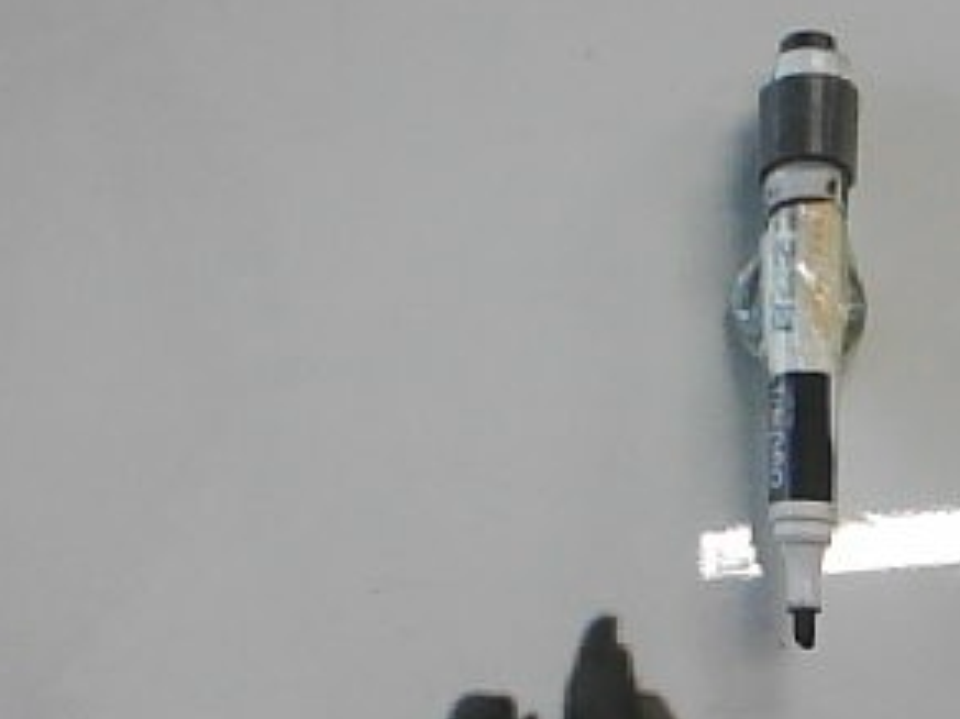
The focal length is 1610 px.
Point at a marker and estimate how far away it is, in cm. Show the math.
Pixel: (803, 298)
Edge pixels: (798, 31), (798, 641)
Apparent size = 641 - 31 = 610 px
Physical size: about 13.5 cm
Distance from the camera = focal length * physical size / apparent size = 1610 * 13.5 / 610 = 35.6 cm
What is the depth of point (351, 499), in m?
0.368
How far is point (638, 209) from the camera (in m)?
0.377
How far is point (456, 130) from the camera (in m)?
0.380
